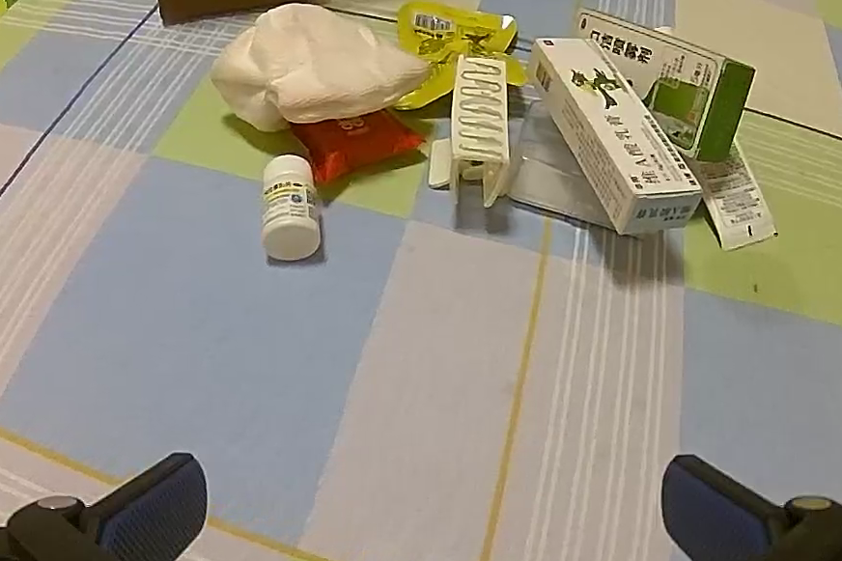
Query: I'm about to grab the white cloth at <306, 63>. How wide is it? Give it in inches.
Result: I'd estimate 3.9 inches.
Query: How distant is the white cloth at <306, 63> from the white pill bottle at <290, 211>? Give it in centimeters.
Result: 7.7 centimeters
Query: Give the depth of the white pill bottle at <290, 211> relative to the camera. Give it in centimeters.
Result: 32.0 centimeters or so.
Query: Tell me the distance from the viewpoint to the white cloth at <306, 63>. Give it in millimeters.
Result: Depth: 337 millimeters.
